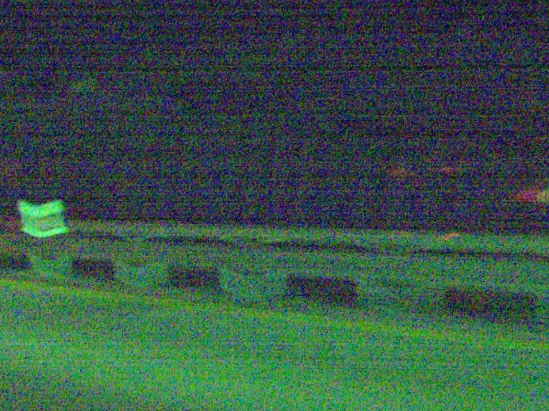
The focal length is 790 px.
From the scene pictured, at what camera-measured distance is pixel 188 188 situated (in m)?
68.9

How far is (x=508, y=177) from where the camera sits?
53571mm

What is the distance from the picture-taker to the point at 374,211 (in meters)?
58.9

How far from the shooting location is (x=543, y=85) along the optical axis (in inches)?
2822

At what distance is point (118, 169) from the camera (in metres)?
74.2

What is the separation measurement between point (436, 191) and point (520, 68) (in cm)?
2420

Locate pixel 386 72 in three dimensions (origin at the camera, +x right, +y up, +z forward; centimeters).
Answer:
(998, 1181, 7375)

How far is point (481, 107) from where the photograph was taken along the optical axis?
224 ft

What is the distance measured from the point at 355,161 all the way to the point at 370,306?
51.1 meters

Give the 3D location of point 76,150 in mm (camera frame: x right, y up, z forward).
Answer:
(-19812, 5339, 77361)

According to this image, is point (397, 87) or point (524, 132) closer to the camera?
point (524, 132)

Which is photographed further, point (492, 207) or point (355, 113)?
point (355, 113)

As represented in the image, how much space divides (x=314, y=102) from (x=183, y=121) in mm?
12322

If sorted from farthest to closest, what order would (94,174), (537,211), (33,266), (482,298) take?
(94,174) → (537,211) → (33,266) → (482,298)

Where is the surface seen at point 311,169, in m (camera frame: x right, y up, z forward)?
(2.67, 2.77, 61.97)

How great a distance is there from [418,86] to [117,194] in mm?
28674

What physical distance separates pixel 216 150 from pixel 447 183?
20.4 m

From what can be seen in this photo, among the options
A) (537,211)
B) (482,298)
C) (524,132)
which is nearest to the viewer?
(482,298)

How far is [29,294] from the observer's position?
35.9ft

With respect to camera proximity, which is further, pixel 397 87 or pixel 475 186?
pixel 397 87

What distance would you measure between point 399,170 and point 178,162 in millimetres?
21285

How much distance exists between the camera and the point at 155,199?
69983mm

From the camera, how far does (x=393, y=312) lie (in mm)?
9055
